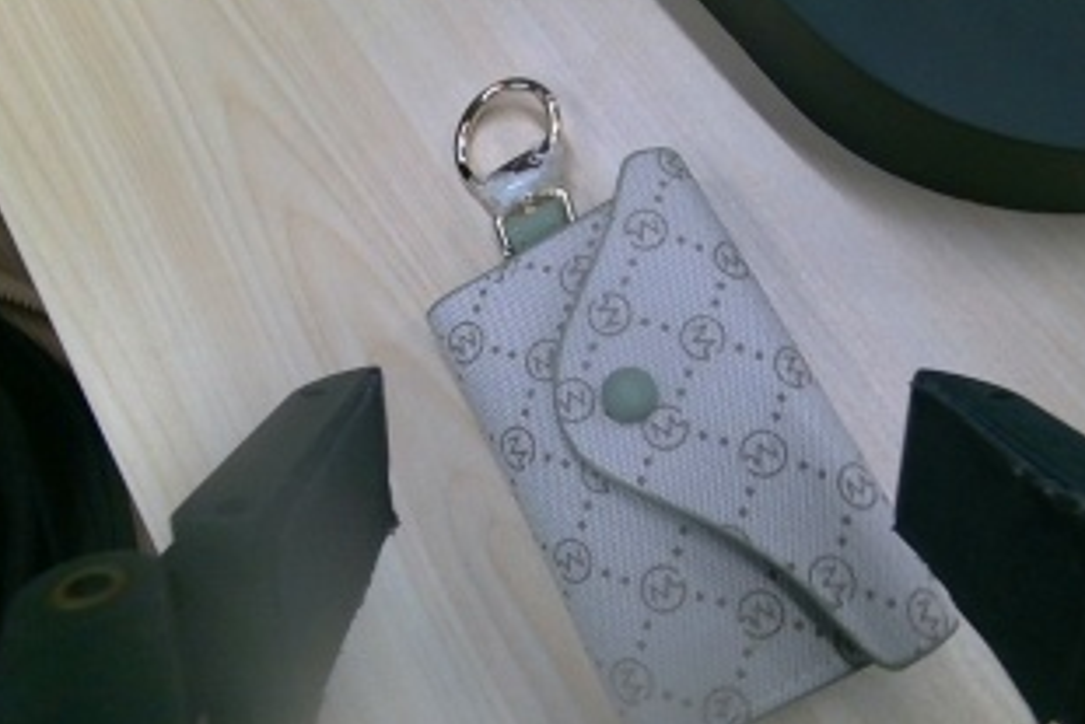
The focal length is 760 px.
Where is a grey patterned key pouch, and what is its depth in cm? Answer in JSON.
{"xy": [740, 575], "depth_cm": 13.9}
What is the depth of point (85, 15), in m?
0.216
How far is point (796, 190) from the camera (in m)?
0.171
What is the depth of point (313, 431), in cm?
8.2
